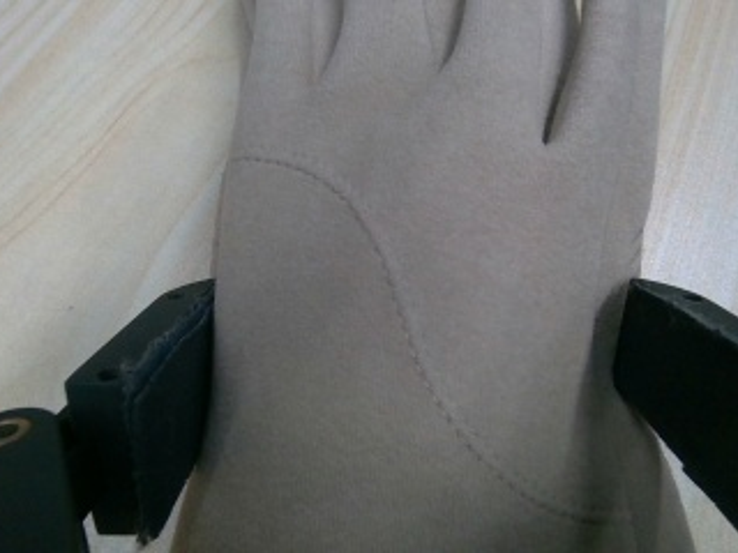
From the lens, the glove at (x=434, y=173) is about 98 mm away.
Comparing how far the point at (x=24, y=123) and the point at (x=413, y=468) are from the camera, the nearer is the point at (x=413, y=468).
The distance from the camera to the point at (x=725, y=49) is 139 mm.
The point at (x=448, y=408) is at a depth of 82 mm.
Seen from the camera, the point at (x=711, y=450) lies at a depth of 69 mm.
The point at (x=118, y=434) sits 62 mm from the camera.
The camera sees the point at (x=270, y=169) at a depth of 101 mm.
